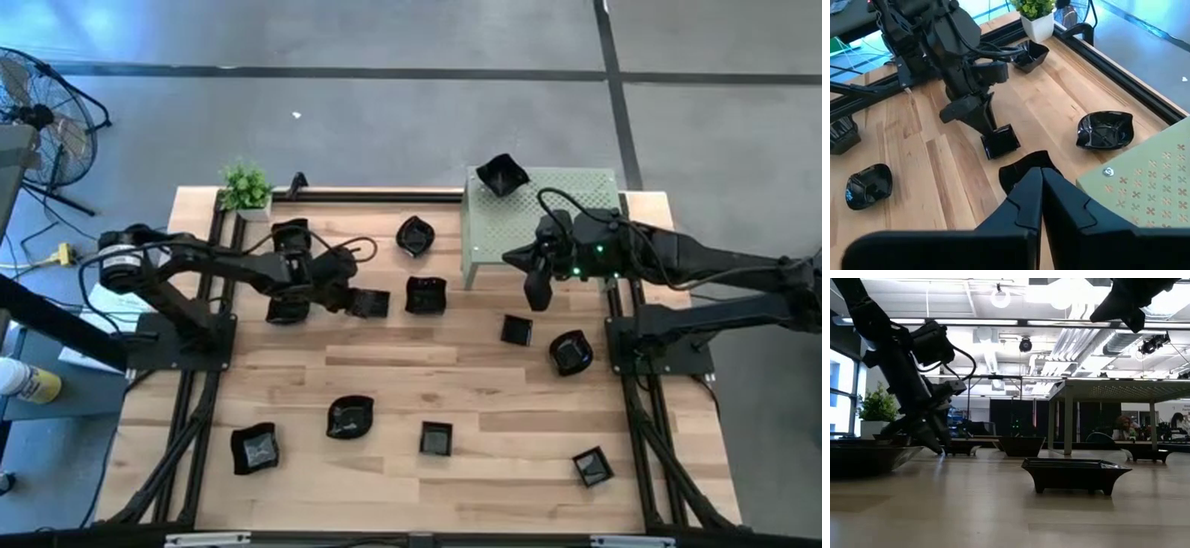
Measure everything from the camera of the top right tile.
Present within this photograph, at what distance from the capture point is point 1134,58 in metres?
1.86

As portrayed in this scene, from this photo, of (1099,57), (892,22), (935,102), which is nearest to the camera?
(892,22)

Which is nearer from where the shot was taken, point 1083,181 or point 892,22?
point 1083,181

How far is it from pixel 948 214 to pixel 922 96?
1.136 feet

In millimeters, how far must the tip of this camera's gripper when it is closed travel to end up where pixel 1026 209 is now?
42

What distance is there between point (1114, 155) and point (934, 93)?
0.45 metres

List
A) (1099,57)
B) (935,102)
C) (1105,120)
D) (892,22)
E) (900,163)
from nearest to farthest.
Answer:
(892,22) → (1105,120) → (900,163) → (1099,57) → (935,102)

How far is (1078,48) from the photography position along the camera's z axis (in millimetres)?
588

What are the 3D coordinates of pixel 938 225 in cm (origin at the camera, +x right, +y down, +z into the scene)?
(-11.2, 14.4, 39.3)

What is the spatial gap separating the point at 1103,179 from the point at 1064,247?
0.533ft

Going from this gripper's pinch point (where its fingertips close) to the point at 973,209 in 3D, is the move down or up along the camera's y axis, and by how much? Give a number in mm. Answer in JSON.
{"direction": "down", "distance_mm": 101}

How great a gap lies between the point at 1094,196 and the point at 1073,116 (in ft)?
0.92

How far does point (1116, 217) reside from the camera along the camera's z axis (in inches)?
2.47

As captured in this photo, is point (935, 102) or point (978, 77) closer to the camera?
point (978, 77)

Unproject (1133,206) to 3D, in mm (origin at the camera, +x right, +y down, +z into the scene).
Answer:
(102, 59, 195)

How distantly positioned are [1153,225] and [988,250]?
19.4 centimetres

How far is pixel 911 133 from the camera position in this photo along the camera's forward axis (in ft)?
1.80

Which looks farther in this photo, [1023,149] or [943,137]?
[943,137]

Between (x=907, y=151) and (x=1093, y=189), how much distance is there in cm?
41.7

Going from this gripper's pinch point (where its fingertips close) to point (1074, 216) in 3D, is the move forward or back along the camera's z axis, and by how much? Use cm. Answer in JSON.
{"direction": "back", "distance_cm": 4.5}

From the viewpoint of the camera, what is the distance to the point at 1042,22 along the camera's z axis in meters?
0.61

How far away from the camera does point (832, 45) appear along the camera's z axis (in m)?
2.89

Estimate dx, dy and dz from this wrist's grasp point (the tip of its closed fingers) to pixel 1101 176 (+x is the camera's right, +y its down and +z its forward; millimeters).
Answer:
(68, 19, 110)

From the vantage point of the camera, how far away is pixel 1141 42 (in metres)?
1.97

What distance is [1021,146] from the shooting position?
45.4 centimetres

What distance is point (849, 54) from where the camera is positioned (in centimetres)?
293.7

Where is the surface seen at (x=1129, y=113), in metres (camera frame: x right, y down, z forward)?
(0.204, -0.037, 0.409)
